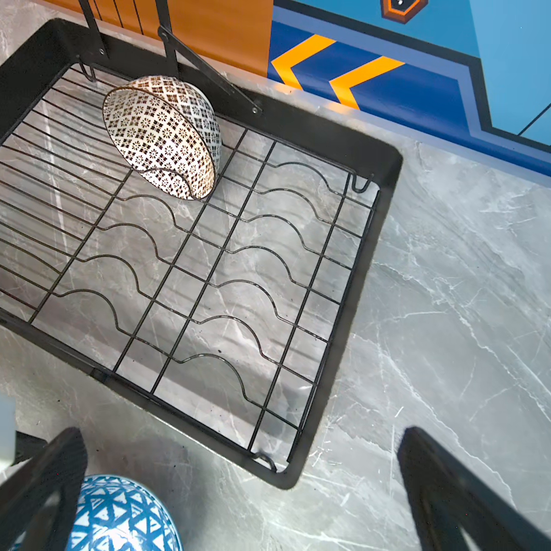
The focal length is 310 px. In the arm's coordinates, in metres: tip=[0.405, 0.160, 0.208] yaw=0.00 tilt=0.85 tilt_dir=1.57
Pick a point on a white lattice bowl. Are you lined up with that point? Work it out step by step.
White lattice bowl: pixel (163, 136)
Spot straight below the gripper: (243, 415)
Offset right in the image ≈ -0.085 m
Offset up in the image ≈ 0.256 m
Image right, in the arm's axes = (cos(yaw), sin(yaw)) = (cos(0.00), sin(0.00)) = (1.000, 0.000)
Image up, in the arm's axes = (-sin(yaw), cos(yaw)) = (0.000, 1.000)
Move = offset right × image right + offset up × image up = -0.085 × (1.000, 0.000) + 0.256 × (0.000, 1.000) = (-0.085, 0.256) m
New position = tip + move = (0.405, 0.160) + (-0.085, 0.256) = (0.320, 0.416) m
Distance to move = √((-0.085)² + 0.256²) = 0.270 m
Lined up (within 0.02 m)? 0.270 ≥ 0.02, so no
